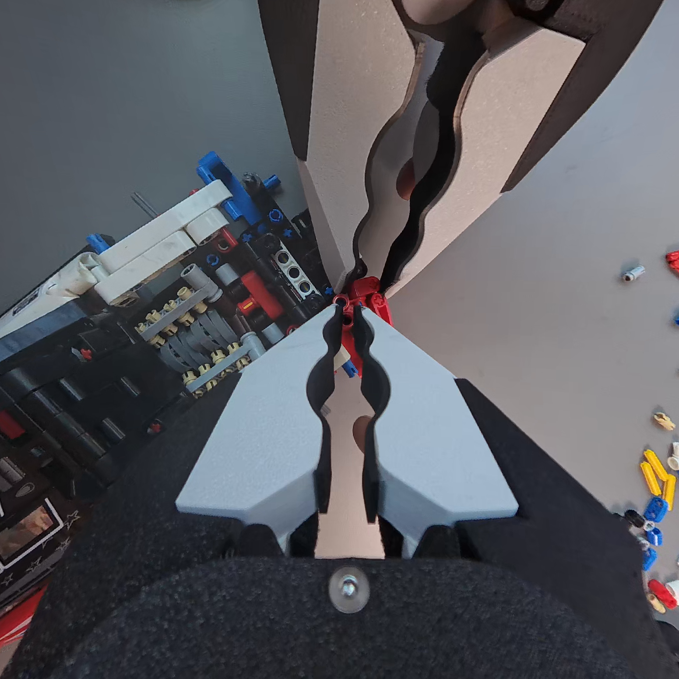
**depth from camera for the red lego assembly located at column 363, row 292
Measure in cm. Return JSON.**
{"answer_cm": 15.2}

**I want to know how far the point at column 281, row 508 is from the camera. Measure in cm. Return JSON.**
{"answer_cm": 6.7}

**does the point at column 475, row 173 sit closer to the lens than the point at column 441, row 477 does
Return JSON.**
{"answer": false}

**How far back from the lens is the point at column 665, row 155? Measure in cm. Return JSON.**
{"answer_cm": 17.8}

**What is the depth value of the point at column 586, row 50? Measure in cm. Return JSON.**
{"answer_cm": 8.6}

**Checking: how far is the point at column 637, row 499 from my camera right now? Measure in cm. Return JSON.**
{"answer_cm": 21.4}

